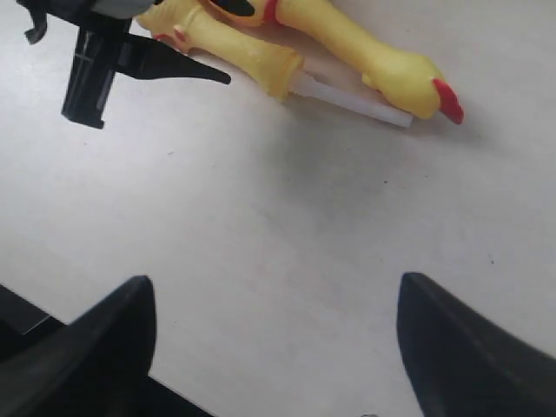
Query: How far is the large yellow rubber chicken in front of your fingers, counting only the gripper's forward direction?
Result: 19.0 cm from the fingertips.
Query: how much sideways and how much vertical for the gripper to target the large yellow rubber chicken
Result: 9.2 cm to the right and 4.0 cm up in the end effector's frame.
